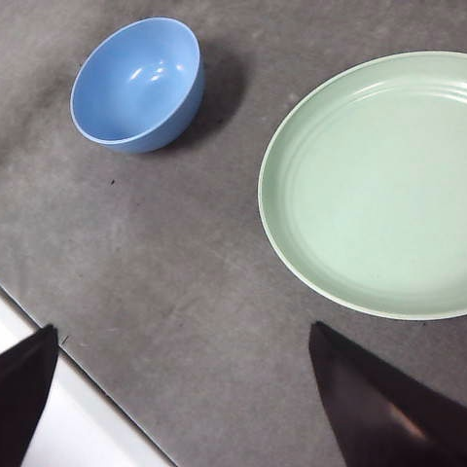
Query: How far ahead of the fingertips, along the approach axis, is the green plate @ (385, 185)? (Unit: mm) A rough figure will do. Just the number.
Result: 210
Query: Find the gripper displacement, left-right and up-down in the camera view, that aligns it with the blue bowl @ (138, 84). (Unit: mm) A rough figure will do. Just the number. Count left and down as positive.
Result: [48, -50]
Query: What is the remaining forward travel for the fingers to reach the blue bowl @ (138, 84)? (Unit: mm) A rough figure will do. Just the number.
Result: 382
